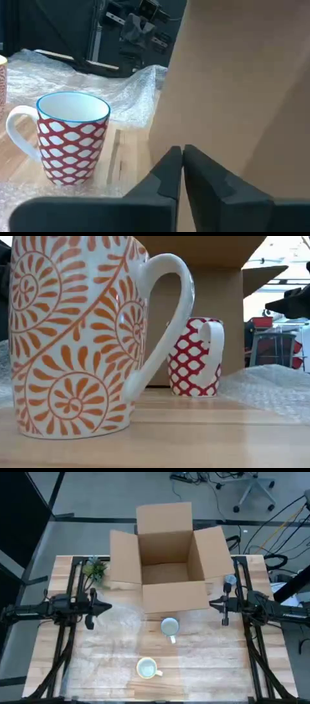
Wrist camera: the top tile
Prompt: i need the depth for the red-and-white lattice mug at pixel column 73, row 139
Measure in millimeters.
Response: about 229 millimeters

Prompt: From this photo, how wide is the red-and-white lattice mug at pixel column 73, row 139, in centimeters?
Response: about 11.0 centimeters

